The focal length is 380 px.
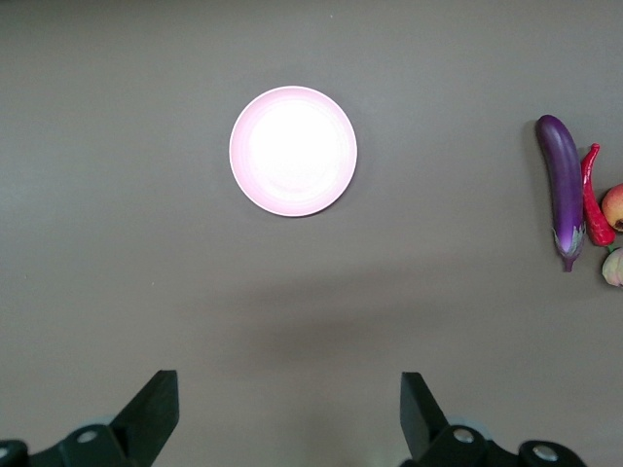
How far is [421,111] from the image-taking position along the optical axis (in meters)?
0.591

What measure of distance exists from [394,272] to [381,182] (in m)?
0.151

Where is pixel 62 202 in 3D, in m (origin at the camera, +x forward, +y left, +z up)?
(0.628, 0.423, 0.059)

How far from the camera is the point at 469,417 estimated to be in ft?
2.150

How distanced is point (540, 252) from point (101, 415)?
816 millimetres

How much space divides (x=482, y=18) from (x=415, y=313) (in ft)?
1.555

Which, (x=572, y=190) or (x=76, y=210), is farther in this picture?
(x=76, y=210)

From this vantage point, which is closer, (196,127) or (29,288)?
(196,127)

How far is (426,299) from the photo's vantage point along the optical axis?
2.067 feet

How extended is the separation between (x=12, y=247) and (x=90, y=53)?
35.4 cm

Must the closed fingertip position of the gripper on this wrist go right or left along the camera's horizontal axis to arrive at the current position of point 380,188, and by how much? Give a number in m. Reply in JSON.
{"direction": "right", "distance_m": 0.116}

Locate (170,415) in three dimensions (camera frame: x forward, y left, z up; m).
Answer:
(0.144, 0.055, -0.069)

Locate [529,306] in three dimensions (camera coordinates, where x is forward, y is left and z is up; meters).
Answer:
(0.627, -0.359, -0.116)

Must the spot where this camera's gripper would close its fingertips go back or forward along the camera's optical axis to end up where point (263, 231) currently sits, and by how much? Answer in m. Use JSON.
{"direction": "forward", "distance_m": 0.460}

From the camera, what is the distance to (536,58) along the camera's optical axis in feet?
1.886

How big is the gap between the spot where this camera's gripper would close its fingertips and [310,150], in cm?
47.4

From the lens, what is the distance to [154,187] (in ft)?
2.034

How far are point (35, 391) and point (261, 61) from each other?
2.300 ft

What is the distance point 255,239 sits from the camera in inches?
24.65

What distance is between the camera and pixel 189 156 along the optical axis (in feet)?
2.005

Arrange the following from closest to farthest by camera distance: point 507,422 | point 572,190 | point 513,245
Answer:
1. point 572,190
2. point 513,245
3. point 507,422

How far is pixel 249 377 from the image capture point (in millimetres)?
659

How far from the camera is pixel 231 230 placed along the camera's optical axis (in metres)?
0.625

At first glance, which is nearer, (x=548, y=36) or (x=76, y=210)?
(x=548, y=36)

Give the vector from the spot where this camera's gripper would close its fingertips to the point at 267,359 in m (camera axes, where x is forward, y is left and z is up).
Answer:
(0.489, 0.072, -0.149)

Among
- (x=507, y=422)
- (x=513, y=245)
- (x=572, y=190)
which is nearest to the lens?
(x=572, y=190)

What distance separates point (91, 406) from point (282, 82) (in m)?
0.659
